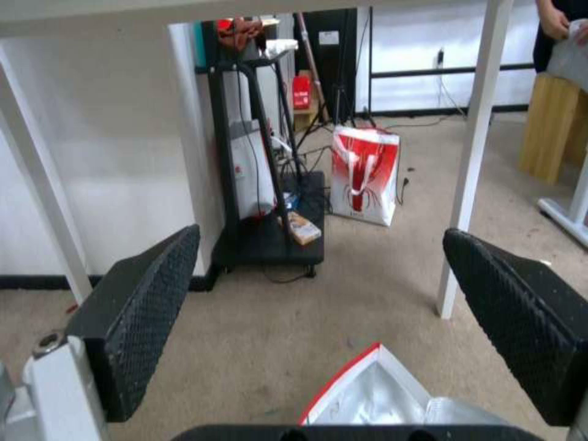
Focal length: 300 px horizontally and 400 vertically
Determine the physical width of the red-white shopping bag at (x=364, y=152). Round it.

1 ft.

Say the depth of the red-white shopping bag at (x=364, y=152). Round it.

4 ft.

